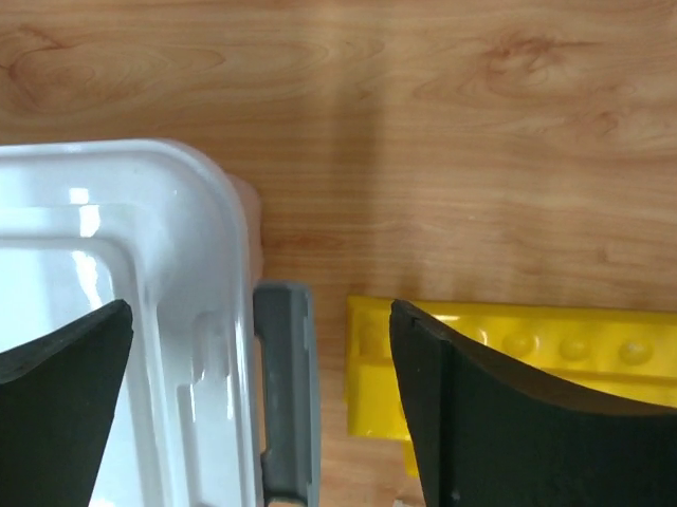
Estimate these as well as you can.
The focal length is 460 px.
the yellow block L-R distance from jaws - right: 22 cm
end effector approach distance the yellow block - 4 cm
